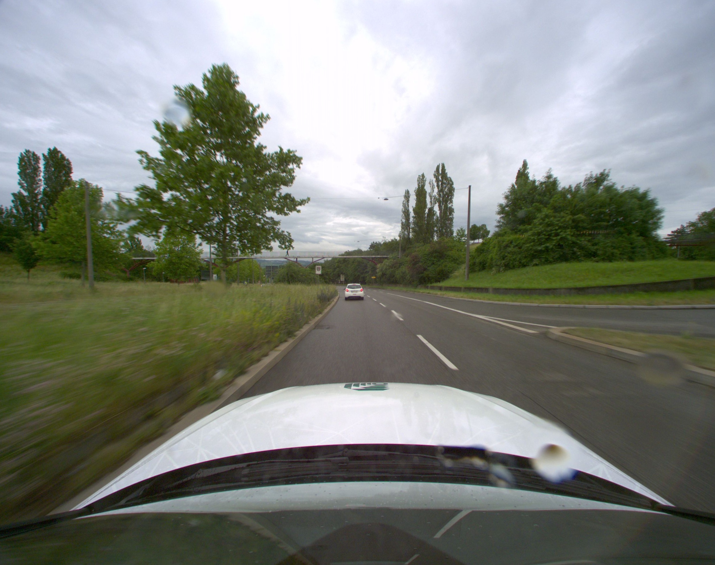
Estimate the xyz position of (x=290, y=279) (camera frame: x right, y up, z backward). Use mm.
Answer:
(-9889, 123, -36443)

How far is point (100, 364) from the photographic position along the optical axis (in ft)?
8.33

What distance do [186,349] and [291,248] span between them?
10.4m

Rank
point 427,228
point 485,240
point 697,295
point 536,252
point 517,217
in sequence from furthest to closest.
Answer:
point 427,228
point 485,240
point 517,217
point 536,252
point 697,295

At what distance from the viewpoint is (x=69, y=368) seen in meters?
2.44

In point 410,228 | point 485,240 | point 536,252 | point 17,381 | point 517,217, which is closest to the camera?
point 17,381

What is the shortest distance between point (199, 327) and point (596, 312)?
48.3 ft

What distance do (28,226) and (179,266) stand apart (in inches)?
1227

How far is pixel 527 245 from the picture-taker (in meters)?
23.8

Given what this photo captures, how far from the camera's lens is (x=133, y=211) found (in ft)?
30.9

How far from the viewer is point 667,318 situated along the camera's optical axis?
30.3ft

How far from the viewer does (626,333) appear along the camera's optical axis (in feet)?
21.7

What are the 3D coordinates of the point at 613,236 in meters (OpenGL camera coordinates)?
(20.22, 3.51, -21.60)

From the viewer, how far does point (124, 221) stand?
9.39 meters

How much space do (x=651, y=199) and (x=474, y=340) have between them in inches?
1047

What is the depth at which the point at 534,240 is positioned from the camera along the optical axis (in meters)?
23.4

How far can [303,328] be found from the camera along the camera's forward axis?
27.6ft

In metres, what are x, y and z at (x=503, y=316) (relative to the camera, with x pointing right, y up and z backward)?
(5.95, -1.48, -11.33)

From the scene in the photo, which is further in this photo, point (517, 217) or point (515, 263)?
point (517, 217)

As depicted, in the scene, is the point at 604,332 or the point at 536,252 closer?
the point at 604,332

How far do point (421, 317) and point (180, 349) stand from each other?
31.5 feet

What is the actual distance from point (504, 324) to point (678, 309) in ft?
28.7

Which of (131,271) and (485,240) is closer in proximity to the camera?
(485,240)
